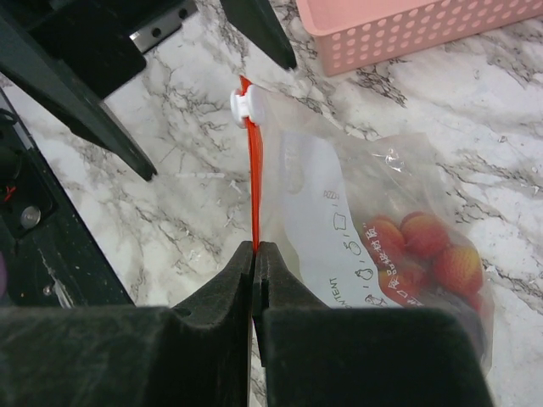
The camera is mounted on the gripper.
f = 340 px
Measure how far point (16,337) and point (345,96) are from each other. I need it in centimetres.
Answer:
39.4 centimeters.
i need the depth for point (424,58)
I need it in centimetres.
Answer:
37.4 centimeters.
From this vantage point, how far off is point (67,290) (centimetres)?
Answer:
39.9 centimeters.
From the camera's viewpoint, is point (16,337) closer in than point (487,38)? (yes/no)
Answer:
Yes.
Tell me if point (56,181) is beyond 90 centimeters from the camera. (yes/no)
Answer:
No.
